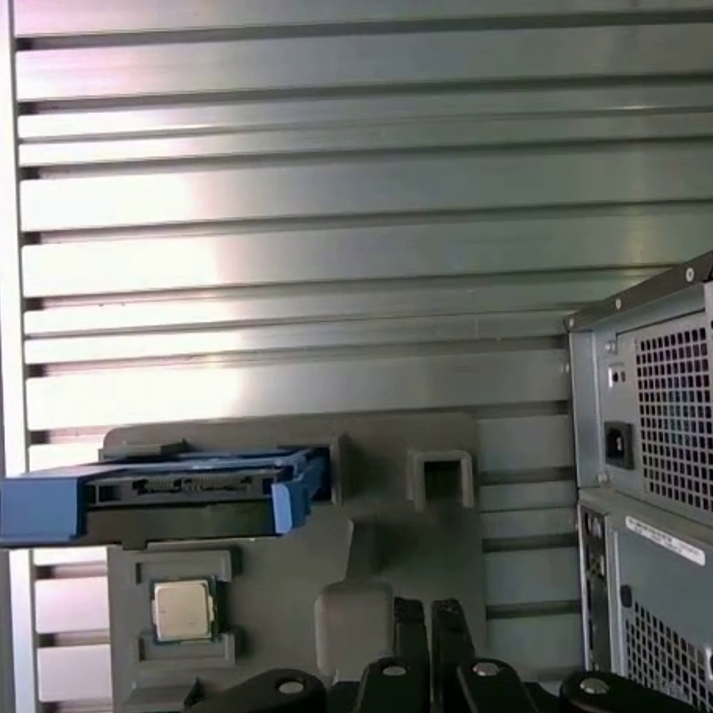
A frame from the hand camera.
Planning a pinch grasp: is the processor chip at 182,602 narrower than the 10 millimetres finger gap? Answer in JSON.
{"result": false}
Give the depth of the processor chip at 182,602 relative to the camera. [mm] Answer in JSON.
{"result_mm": 340}
